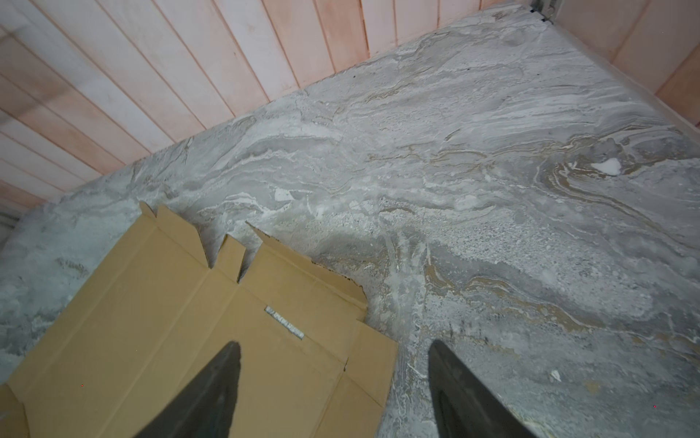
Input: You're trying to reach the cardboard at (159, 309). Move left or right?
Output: left
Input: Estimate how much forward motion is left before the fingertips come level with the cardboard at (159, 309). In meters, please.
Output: approx. 0.181 m
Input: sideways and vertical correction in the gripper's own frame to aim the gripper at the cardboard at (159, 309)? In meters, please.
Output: 0.230 m to the left / 0.167 m down
